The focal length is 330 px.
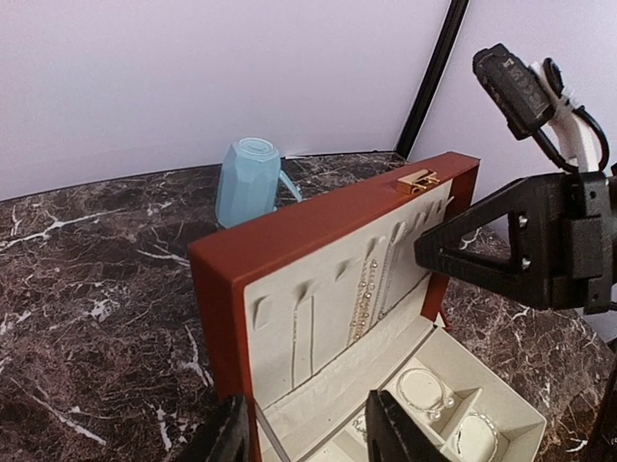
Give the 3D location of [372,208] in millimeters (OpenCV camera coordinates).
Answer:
(32, -11, 144)

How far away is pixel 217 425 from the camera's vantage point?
0.071 metres

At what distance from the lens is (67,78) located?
34.8 cm

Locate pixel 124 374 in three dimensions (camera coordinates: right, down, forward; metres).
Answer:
(-0.160, 0.130, 0.253)

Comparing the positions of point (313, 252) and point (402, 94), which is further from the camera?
point (402, 94)

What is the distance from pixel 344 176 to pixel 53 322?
0.539 meters

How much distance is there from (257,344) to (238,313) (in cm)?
2.6

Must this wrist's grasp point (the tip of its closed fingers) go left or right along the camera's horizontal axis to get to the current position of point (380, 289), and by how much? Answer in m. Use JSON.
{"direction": "right", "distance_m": 0.046}

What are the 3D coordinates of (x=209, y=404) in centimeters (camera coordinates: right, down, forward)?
(-8.0, 15.1, 25.7)

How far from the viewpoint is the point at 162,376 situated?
10.40 inches

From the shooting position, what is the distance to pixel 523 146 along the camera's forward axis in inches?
23.28

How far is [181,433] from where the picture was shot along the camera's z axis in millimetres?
229

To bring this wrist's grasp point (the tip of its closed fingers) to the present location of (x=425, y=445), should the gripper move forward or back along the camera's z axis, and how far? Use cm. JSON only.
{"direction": "back", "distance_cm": 3.3}

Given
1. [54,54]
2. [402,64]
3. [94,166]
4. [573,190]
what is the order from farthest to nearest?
[402,64]
[94,166]
[54,54]
[573,190]

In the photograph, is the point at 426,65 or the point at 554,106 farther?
the point at 426,65

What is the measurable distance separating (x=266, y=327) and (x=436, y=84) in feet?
2.677

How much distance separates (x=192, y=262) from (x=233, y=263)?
17mm

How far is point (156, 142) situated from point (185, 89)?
101 mm

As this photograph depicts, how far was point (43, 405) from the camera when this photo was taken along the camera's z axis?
0.201 metres

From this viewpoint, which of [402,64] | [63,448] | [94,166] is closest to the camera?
[63,448]

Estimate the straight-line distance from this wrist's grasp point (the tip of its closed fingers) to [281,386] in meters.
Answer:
0.068

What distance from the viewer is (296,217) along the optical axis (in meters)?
0.132

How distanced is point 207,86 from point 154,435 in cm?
48.3

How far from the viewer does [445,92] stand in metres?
0.725

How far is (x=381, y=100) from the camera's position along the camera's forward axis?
70.9 cm

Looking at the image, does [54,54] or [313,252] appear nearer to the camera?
[313,252]

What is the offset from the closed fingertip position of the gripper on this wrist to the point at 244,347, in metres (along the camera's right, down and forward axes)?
(-0.023, -0.012, 0.021)
